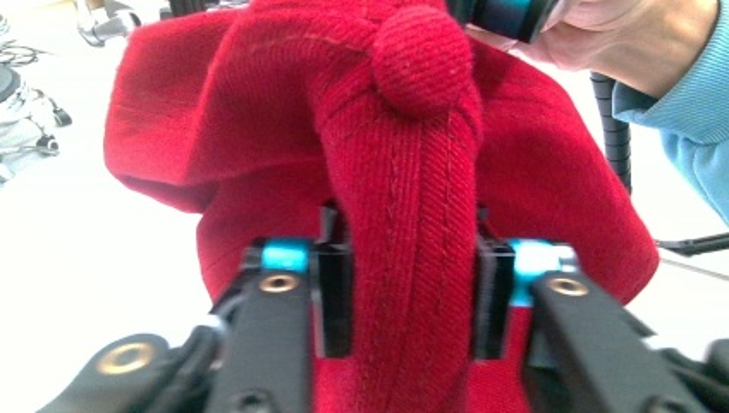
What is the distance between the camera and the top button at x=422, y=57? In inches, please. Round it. The camera is 3 in from the top button at x=422, y=57.
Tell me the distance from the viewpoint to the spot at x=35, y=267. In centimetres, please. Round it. Close to 30 cm.
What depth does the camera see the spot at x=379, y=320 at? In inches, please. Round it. Looks like 3 in.
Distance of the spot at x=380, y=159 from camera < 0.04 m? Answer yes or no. No.
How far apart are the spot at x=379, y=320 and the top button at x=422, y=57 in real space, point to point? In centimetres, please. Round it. Somewhere around 6 cm.
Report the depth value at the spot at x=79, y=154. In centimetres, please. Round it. Looks like 41 cm.
